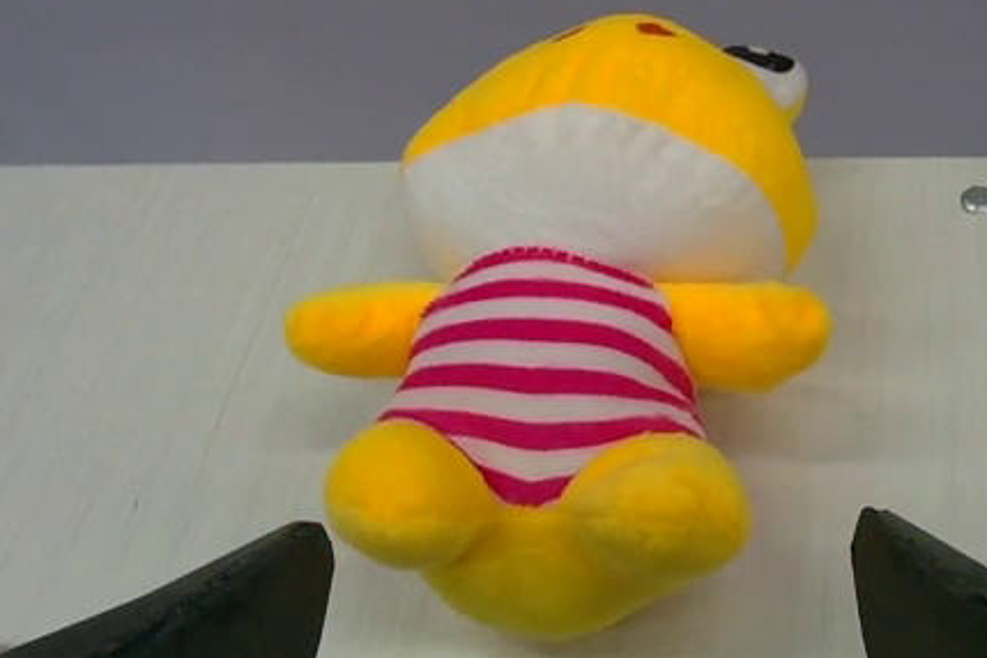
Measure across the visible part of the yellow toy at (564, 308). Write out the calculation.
Actual size: about 16.0 cm
Edge pixels: (446, 601), (680, 25)
Size in pixels = sqrt((680 - 446)^2 + (601 - 25)^2) = 622 px
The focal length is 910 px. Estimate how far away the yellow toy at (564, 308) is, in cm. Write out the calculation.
Distance from the camera = focal length * actual size / size in pixels = 910 * 16.0 / 622 = 23.4 cm
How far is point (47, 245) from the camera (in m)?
0.358
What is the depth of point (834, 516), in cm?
25.2
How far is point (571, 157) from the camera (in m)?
0.222
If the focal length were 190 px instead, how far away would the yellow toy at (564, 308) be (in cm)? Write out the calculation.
Distance from the camera = focal length * actual size / size in pixels = 190 * 16.0 / 622 = 4.9 cm
